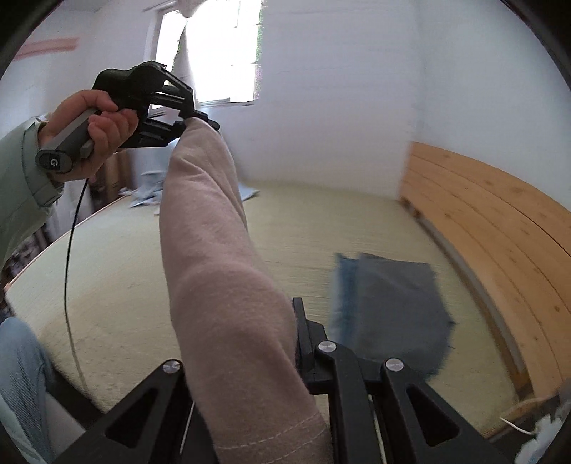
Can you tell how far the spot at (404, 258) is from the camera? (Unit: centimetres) About 81.2 cm
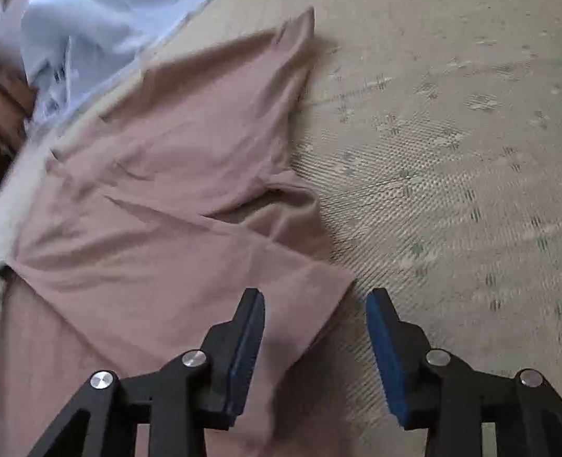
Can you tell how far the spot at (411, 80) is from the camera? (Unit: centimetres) About 20.9 cm
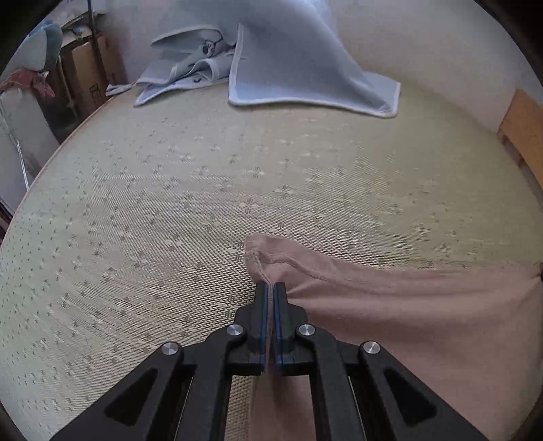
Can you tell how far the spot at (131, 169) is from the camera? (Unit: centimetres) About 22.1 cm
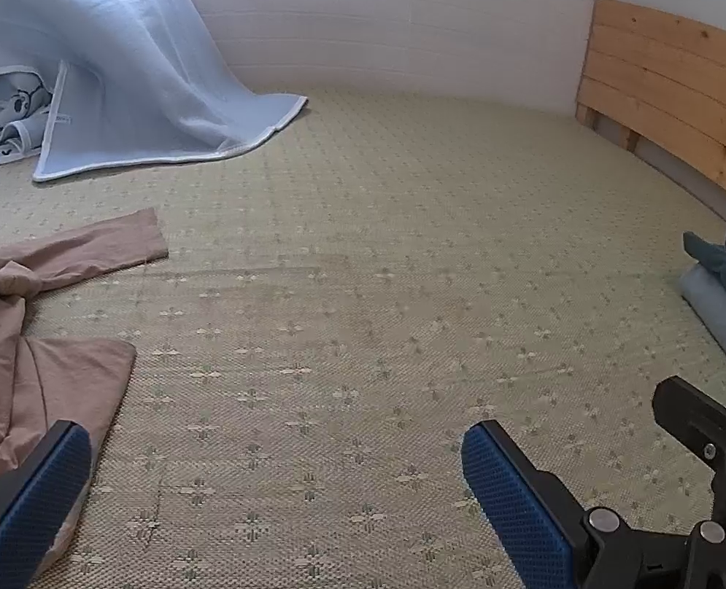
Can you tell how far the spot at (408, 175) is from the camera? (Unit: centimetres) About 61.2 cm
